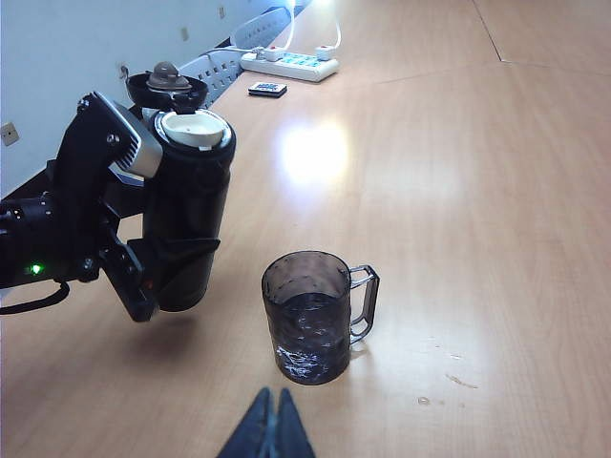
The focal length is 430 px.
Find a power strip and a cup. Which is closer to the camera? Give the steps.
Power strip: at (286, 61), depth: about 117.9 cm
Cup: at (311, 329), depth: about 36.1 cm
Depths: 36.1 < 117.9
Answer: cup
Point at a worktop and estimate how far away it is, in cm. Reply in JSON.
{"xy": [495, 238], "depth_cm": 55.1}
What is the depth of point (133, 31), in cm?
301.2
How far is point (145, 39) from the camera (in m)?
3.154
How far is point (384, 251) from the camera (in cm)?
54.6
